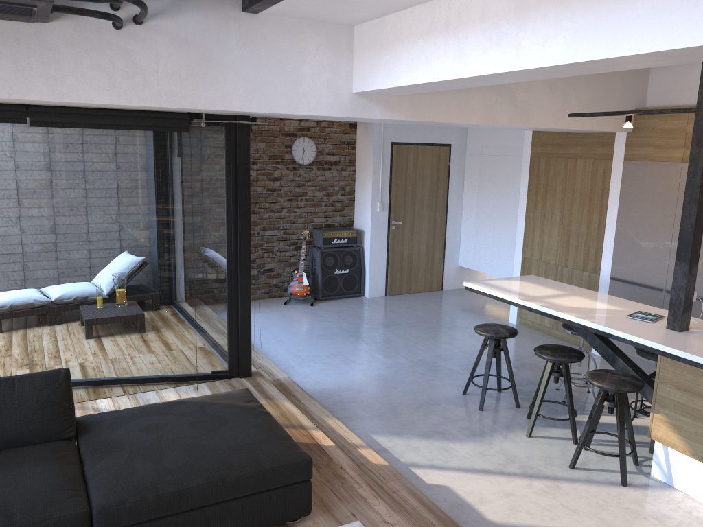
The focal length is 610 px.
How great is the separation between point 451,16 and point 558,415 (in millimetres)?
3150

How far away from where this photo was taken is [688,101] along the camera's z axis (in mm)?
5433

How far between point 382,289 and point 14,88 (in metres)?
5.81

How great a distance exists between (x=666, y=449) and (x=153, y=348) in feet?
12.1

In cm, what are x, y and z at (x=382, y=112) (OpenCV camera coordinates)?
(22, -117, 447)

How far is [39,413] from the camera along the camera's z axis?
9.84 feet

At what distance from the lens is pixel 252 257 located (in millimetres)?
8026

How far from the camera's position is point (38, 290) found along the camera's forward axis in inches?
177

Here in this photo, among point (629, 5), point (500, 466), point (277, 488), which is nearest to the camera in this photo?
point (629, 5)

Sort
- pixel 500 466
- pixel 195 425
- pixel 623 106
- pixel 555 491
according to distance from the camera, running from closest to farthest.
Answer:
pixel 195 425 < pixel 555 491 < pixel 500 466 < pixel 623 106

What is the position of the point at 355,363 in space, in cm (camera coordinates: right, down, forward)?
(4, 87, 588)

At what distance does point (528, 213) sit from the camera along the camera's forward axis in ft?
23.1

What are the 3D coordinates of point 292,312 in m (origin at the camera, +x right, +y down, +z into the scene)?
(-0.73, 0.50, 7.61)

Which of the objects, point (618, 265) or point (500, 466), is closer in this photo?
point (500, 466)

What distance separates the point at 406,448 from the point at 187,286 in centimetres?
204

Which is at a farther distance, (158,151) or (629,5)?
(158,151)

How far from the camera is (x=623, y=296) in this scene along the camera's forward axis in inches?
236

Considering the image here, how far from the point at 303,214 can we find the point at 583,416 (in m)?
4.66

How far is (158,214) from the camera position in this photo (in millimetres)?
4549

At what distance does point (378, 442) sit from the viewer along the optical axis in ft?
14.1

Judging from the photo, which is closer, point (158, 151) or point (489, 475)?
point (489, 475)

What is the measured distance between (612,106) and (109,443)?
501 cm

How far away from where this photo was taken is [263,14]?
12.9ft
